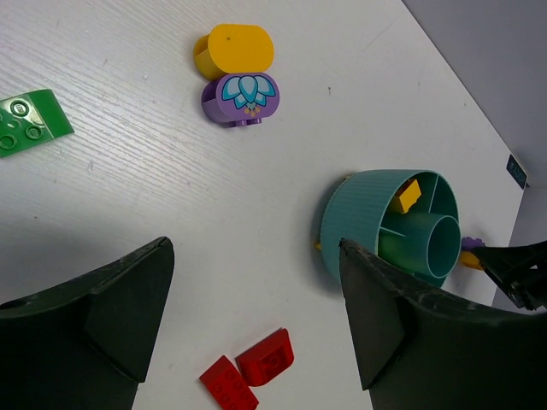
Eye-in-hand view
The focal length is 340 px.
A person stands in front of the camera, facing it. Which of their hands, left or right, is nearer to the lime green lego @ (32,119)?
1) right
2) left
1
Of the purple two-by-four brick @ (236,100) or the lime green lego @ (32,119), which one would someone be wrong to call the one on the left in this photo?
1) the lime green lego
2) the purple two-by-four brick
2
